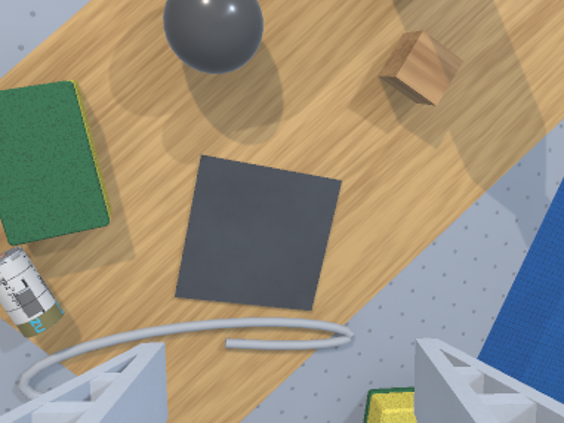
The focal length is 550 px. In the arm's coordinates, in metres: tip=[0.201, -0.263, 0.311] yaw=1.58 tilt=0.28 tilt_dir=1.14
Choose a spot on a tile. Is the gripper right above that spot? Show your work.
Tile: at (256, 234)
Spot straight below the gripper: (193, 160)
Error right in the picture ~ 0.040 m
Error up in the picture ~ -0.053 m
Picture right, in the arm's axes = (cos(yaw), sin(yaw)) = (cos(1.58), sin(1.58)) = (-0.009, 1.000)
Picture up, in the arm's axes = (-sin(yaw), cos(yaw)) = (-1.000, -0.009)
Move = error right * picture right + error up * picture up = 0.040 * (-0.009, 1.000) + (-0.053) * (-1.000, -0.009) = (0.053, 0.040) m
Target = tip + move = (0.201, -0.263) + (0.053, 0.040) = (0.254, -0.223) m
Distance to move = sqrt(0.053**2 + 0.040**2) = 0.066 m
Lined up (within 0.02 m)? 0.066 >= 0.02, so no
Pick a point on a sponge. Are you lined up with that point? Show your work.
Sponge: at (39, 160)
Spot straight below the gripper: (193, 160)
Error right in the picture ~ -0.086 m
Error up in the picture ~ 0.009 m
Picture right, in the arm's axes = (cos(yaw), sin(yaw)) = (cos(1.58), sin(1.58)) = (-0.009, 1.000)
Picture up, in the arm's axes = (-sin(yaw), cos(yaw)) = (-1.000, -0.009)
Move = error right * picture right + error up * picture up = -0.086 * (-0.009, 1.000) + 0.009 * (-1.000, -0.009) = (-0.008, -0.086) m
Target = tip + move = (0.201, -0.263) + (-0.008, -0.086) = (0.193, -0.349) m
Distance to move = sqrt((-0.008)**2 + (-0.086)**2) = 0.086 m
Lined up (within 0.02 m)? 0.086 >= 0.02, so no
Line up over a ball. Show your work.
Ball: at (213, 22)
Spot straight below the gripper: (193, 160)
Error right in the picture ~ 0.012 m
Error up in the picture ~ 0.082 m
Picture right, in the arm's axes = (cos(yaw), sin(yaw)) = (cos(1.58), sin(1.58)) = (-0.009, 1.000)
Picture up, in the arm's axes = (-sin(yaw), cos(yaw)) = (-1.000, -0.009)
Move = error right * picture right + error up * picture up = 0.012 * (-0.009, 1.000) + 0.082 * (-1.000, -0.009) = (-0.082, 0.011) m
Target = tip + move = (0.201, -0.263) + (-0.082, 0.011) = (0.119, -0.252) m
Distance to move = sqrt((-0.082)**2 + 0.011**2) = 0.083 m
Lined up before moving (within 0.02 m)? 0.083 >= 0.02, so no
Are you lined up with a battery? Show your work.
Battery: at (21, 292)
Spot straight below the gripper: (193, 160)
Error right in the picture ~ -0.105 m
Error up in the picture ~ -0.069 m
Picture right, in the arm's axes = (cos(yaw), sin(yaw)) = (cos(1.58), sin(1.58)) = (-0.009, 1.000)
Picture up, in the arm's axes = (-sin(yaw), cos(yaw)) = (-1.000, -0.009)
Move = error right * picture right + error up * picture up = -0.105 * (-0.009, 1.000) + (-0.069) * (-1.000, -0.009) = (0.070, -0.104) m
Target = tip + move = (0.201, -0.263) + (0.070, -0.104) = (0.271, -0.367) m
Distance to move = sqrt(0.070**2 + (-0.104)**2) = 0.125 m
Lined up (within 0.02 m)? 0.125 >= 0.02, so no
